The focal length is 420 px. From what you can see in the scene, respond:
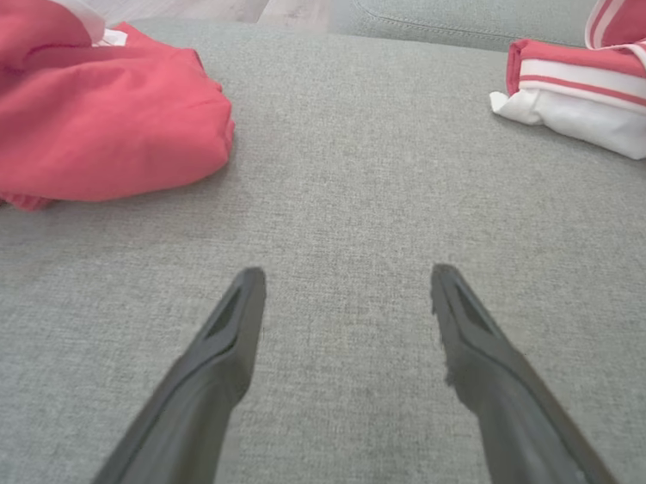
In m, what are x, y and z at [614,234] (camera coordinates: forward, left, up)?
(0.190, -0.138, 0.004)

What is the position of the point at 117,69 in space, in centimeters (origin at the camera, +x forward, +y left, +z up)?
(17.5, 8.4, 7.1)

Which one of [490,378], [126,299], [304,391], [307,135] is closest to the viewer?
[490,378]

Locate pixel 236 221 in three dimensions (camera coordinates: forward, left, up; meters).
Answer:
(0.187, 0.037, 0.009)

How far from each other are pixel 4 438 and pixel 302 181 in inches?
5.79

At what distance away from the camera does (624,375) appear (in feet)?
0.478

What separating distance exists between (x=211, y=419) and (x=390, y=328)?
0.306 ft

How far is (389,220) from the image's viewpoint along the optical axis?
191 mm

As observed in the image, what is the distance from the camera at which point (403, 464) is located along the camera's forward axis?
0.420 ft

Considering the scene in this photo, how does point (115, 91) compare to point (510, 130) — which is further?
point (510, 130)

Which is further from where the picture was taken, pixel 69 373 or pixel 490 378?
pixel 69 373

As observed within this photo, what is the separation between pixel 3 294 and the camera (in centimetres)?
16.2

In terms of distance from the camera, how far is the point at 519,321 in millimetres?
158

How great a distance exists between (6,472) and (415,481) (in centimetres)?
12.2

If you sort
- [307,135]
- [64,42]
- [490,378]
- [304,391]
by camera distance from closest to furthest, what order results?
1. [490,378]
2. [304,391]
3. [64,42]
4. [307,135]

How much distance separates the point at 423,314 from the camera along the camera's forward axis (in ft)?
0.524

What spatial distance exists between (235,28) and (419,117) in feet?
0.667

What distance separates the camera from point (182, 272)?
0.169 metres

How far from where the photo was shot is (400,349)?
0.494 ft

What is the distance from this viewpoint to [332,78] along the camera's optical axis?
11.23 inches

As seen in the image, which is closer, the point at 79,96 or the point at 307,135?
the point at 79,96

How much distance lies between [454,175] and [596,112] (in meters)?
0.095

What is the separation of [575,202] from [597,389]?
0.326ft
